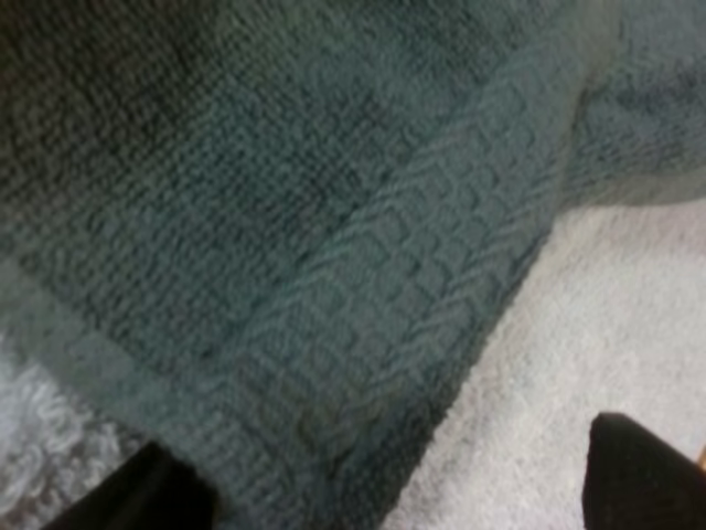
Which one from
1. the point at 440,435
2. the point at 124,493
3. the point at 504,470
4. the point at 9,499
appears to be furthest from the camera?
the point at 504,470

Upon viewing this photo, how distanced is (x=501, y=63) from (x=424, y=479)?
0.314 ft

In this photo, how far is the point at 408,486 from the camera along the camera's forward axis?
15.8 centimetres

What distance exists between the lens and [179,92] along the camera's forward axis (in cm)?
11.4

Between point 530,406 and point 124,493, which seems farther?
point 530,406

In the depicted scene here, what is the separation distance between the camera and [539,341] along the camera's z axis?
0.619 feet

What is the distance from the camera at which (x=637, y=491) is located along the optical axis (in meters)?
0.08

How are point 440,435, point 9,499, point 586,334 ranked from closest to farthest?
point 9,499, point 440,435, point 586,334

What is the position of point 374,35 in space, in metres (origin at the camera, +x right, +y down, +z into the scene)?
(0.001, -0.049, 0.139)

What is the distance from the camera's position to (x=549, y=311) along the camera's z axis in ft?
0.62

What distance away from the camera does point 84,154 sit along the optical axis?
0.09m

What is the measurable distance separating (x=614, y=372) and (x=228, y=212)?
0.530 feet

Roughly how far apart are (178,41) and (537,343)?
0.404 feet

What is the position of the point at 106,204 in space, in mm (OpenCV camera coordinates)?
(-35, -10, 92)

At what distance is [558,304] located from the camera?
19.3 centimetres

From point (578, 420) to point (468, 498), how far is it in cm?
5.3

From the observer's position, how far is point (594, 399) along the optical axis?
0.21 m

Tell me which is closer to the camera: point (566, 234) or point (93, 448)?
point (93, 448)

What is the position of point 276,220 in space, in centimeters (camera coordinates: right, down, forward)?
(-1.5, -0.9, 10.7)

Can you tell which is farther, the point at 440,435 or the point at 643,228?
the point at 643,228

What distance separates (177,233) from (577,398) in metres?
0.15

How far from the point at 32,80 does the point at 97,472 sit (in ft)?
0.20

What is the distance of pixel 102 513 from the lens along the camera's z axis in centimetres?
6.9
